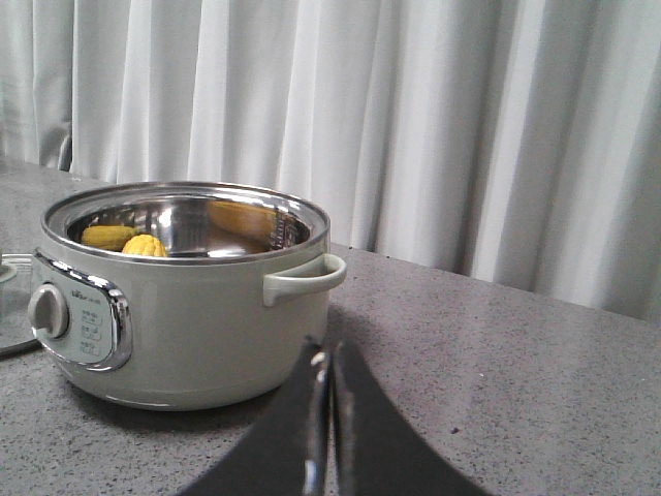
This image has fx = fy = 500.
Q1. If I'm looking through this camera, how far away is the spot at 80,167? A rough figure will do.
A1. 106 centimetres

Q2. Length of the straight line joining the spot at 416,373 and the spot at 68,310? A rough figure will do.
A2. 30 centimetres

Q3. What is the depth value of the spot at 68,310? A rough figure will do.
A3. 36 centimetres

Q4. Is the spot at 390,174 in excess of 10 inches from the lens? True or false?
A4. true

